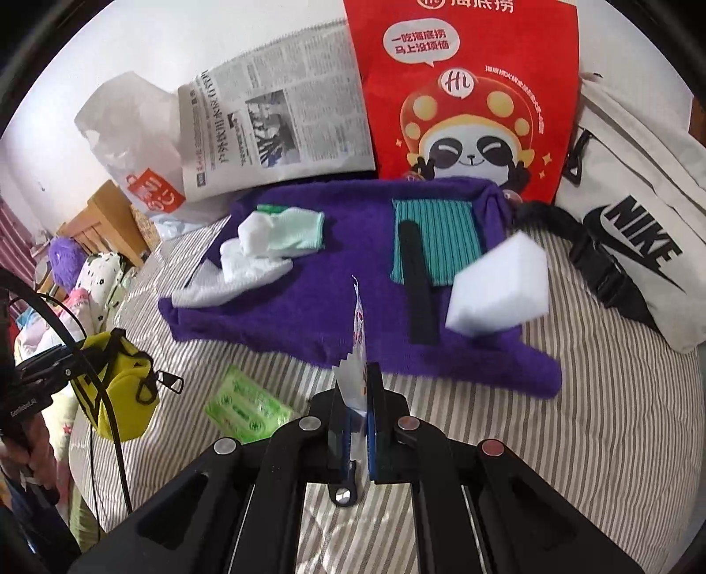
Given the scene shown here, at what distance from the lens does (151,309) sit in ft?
1.06

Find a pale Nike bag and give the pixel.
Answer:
[636, 230]

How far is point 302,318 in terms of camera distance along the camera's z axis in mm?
253

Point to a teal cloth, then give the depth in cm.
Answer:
(435, 241), 25.1 cm

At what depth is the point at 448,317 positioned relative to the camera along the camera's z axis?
0.20 metres

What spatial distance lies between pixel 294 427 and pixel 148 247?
3.299 feet

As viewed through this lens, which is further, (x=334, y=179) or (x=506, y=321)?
(x=334, y=179)

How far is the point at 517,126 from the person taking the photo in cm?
20.0

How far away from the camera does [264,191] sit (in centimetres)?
34.9

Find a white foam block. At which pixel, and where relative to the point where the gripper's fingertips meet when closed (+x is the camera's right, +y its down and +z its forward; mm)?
(499,287), offset (88, -44, 27)

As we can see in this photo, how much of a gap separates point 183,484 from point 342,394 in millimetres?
64

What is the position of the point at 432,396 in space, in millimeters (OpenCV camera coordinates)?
(57, 74, 193)

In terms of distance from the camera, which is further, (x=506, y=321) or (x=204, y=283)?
(x=204, y=283)

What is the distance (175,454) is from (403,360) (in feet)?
0.80

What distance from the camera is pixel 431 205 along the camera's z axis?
0.28 metres

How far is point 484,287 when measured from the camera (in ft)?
0.56

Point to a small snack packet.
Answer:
(358, 327)

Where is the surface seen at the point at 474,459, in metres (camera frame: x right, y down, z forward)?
(0.034, 0.047, 0.064)

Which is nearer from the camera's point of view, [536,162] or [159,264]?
[536,162]

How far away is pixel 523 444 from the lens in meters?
0.15

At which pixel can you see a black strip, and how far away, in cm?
(417, 283), 23.2 cm

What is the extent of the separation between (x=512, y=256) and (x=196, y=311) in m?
0.28
